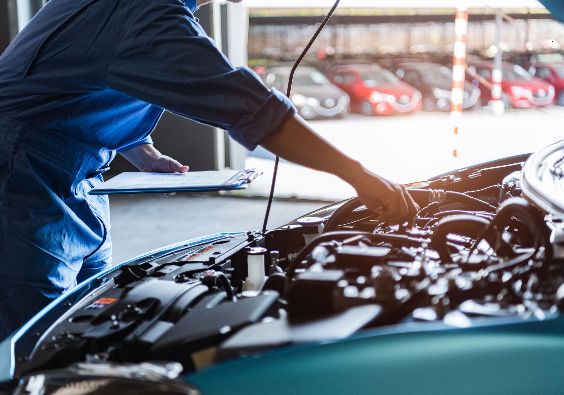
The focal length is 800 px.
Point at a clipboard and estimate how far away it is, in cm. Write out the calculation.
Pixel: (177, 181)
Edge pixels: (89, 192), (260, 175)
Apparent size = sqrt((260 - 89)^2 + (192 - 175)^2) = 172 px
True size ≈ 30.0 cm
Distance from the camera = focal length * true size / apparent size = 800 * 30.0 / 172 = 139.5 cm
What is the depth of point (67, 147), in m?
1.447
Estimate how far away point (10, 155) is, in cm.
140.0
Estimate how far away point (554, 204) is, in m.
1.309
